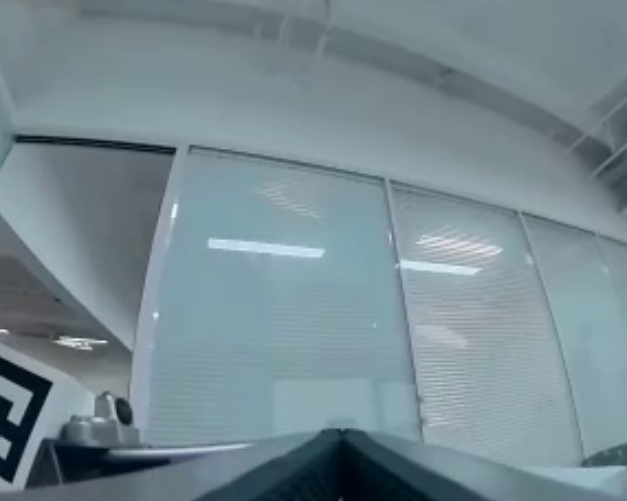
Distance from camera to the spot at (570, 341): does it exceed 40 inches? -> Yes
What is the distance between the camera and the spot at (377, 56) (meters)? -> About 2.376 meters
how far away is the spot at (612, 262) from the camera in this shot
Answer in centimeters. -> About 232.7 centimeters
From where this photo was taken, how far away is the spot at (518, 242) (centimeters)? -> About 199.7 centimeters
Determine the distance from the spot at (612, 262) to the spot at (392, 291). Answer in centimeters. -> About 244.4 centimeters
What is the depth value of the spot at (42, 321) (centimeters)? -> About 408.1 centimeters
